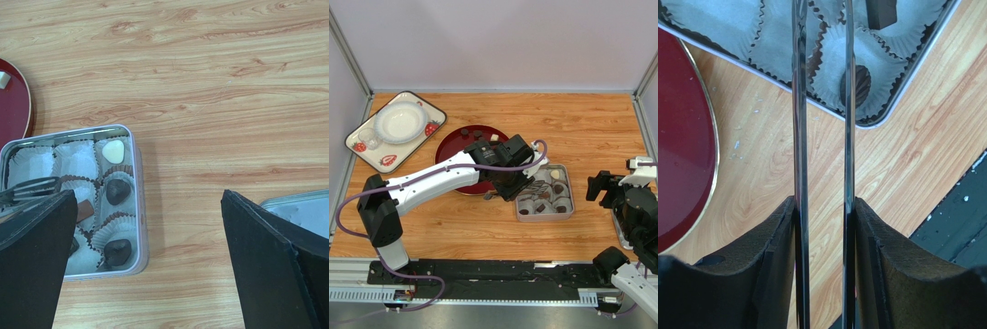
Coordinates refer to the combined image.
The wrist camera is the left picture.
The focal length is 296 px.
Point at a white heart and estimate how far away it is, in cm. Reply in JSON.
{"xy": [114, 151], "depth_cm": 40.2}
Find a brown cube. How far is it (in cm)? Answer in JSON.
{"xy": [84, 209], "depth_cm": 38.0}
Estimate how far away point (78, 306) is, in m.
0.36
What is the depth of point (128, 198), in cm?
37.6
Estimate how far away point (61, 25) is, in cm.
55.3
